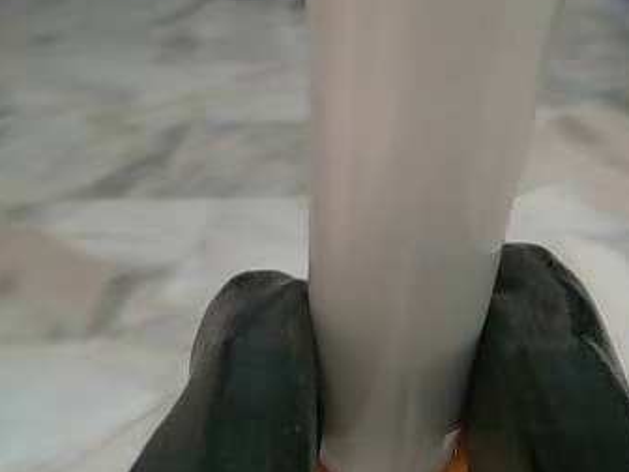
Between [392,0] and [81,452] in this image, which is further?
[81,452]

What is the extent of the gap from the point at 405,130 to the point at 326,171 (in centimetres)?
1.0

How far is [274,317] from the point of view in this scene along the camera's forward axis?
82 millimetres

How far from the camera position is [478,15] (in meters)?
0.06

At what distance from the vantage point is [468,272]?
7.6 cm

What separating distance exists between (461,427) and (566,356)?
0.02 metres

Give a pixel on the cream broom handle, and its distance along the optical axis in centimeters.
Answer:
[388, 178], 7.1 centimeters

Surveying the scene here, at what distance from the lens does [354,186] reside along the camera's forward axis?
0.07 m

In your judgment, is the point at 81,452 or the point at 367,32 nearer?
the point at 367,32

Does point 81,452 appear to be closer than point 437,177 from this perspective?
No

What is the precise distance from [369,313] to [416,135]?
2.1 cm

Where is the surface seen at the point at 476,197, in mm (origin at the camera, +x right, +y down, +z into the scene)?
(16, -4, 73)

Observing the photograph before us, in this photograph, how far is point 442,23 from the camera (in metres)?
0.06

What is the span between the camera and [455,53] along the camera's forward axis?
62 mm

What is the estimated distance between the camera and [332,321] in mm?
83

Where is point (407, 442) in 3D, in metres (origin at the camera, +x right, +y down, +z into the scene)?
(0.011, 0.025, 0.091)

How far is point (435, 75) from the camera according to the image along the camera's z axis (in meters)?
0.06
